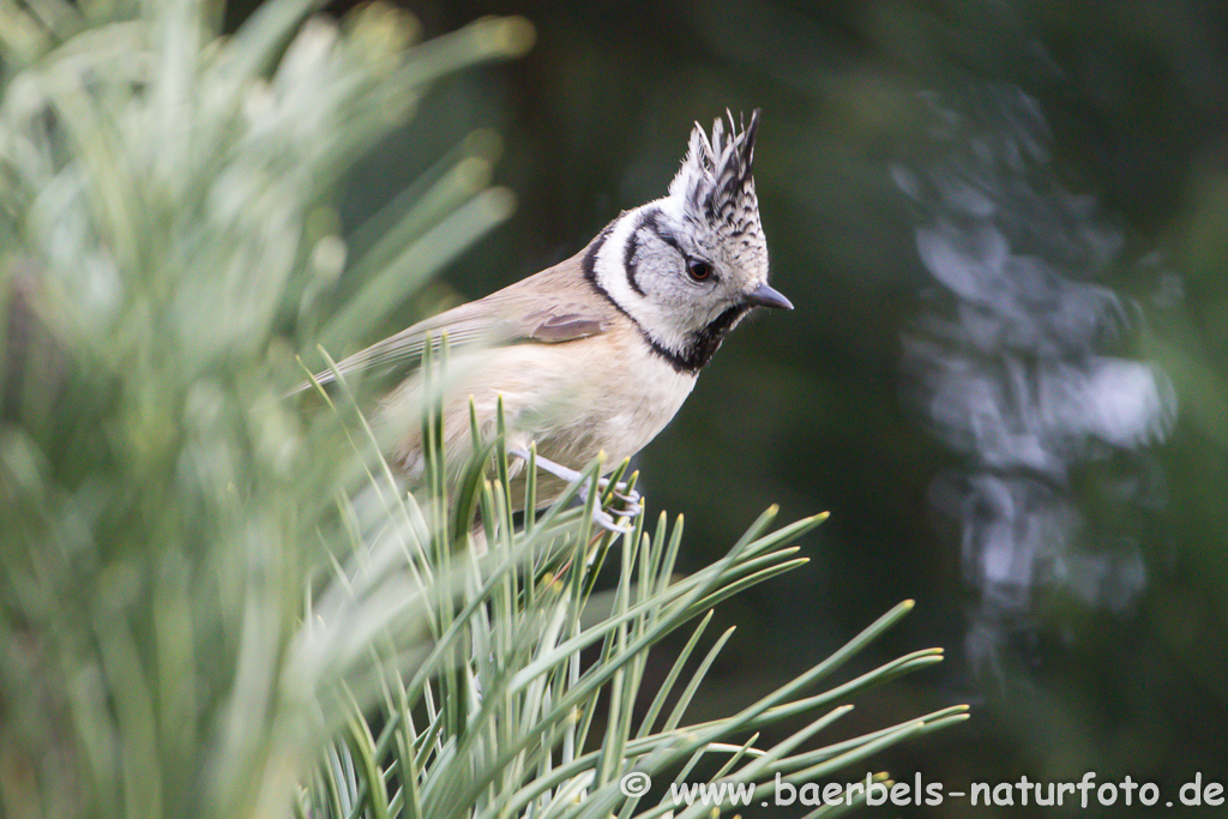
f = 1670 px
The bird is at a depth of 25 centimetres.
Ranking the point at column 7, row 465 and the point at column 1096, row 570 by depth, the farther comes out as the point at column 1096, row 570.
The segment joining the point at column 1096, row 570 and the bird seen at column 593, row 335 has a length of 9 centimetres.
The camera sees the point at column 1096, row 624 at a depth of 26 centimetres.
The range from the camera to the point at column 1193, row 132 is 28 centimetres.
